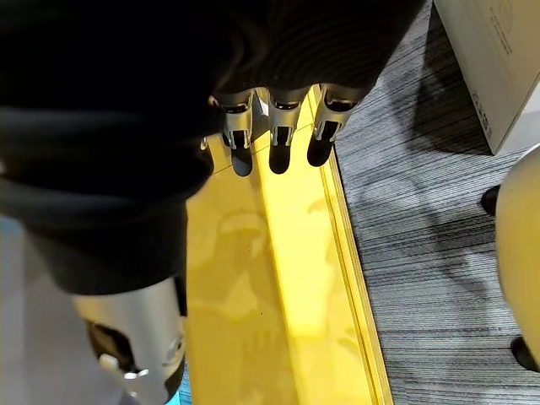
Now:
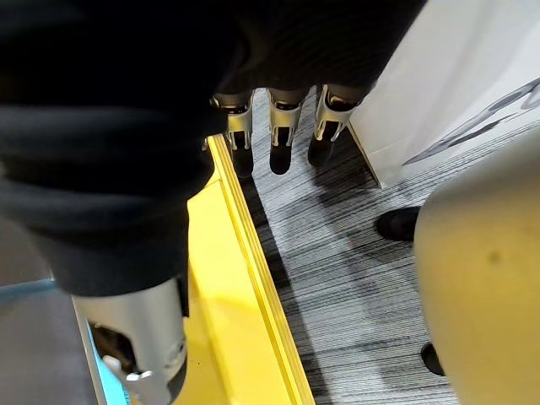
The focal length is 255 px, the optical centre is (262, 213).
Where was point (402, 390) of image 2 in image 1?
[481, 385]
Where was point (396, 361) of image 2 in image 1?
[480, 353]
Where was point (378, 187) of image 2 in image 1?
[490, 154]
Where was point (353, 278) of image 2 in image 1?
[440, 256]
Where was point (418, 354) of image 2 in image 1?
[507, 349]
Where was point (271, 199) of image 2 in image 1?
[351, 163]
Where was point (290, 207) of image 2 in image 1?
[374, 173]
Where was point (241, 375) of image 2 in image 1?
[312, 331]
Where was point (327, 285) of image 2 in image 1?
[406, 261]
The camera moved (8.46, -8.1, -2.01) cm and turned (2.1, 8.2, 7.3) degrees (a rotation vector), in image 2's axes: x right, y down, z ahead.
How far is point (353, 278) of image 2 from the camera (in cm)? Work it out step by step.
Same point in image 1: (440, 256)
Lens distortion: small
With the camera's turn undone = (440, 256) rotated by (-2.1, -8.2, -7.3) degrees = (395, 243)
Disparity in x = 395 − 353 = 42 px
Pixels from centre = 395 − 262 = 133 px
Depth = (focal length × move right − pixels from centre × move ahead) ÷ disparity = (255 × 8.46 − 133 × (-2.01)) ÷ 42 = (2157.3 − (-267.33)) ÷ 42 = 2424.63 ÷ 42 = 57.7 cm
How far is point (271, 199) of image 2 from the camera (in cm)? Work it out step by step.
Same point in image 1: (351, 163)
Lens distortion: small
With the camera's turn undone = (351, 163) rotated by (-2.1, -8.2, -7.3) degrees = (305, 166)
Disparity in x = 305 − 271 = 34 px
Pixels from centre = 305 − 262 = 43 px
Depth = (focal length × move right − pixels from centre × move ahead) ÷ disparity = (255 × 8.46 − 43 × (-2.01)) ÷ 34 = (2157.3 − (-86.43)) ÷ 34 = 2243.73 ÷ 34 = 66.0 cm
